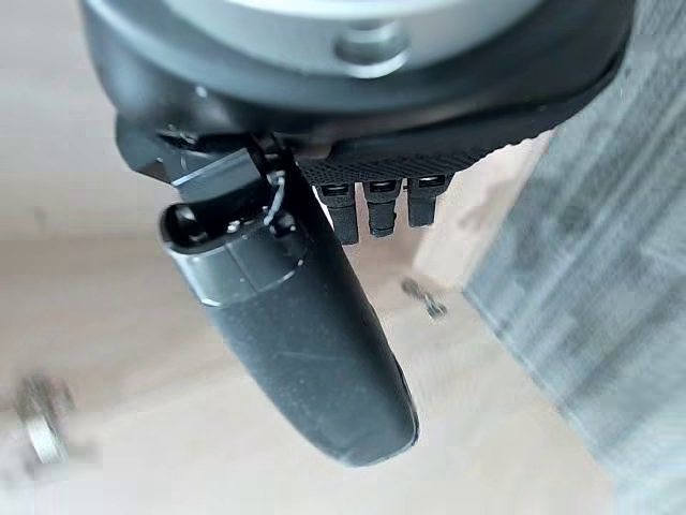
I'd like the distance from the camera to the spot at pixel (588, 207).
[a] 114.3 cm
[b] 54.1 cm

b

what depth is the spot at pixel (632, 422) at
[a] 28.0 cm
[b] 54.8 cm
[c] 14.3 cm
[d] 107.1 cm

b

Quick one: depth of the spot at pixel (339, 243)?
[a] 10.7 cm
[b] 3.7 cm
[c] 2.2 cm
[d] 6.3 cm

d

What's the range from the camera to the spot at pixel (667, 346)?
[a] 50.1 cm
[b] 170.4 cm
[c] 75.4 cm
[d] 113.3 cm

a

Depth estimate for the spot at pixel (448, 498), please.
[a] 35.1 cm
[b] 70.7 cm

a

Estimate depth: the spot at pixel (101, 449).
[a] 38.8 cm
[b] 25.1 cm
[c] 60.0 cm

b

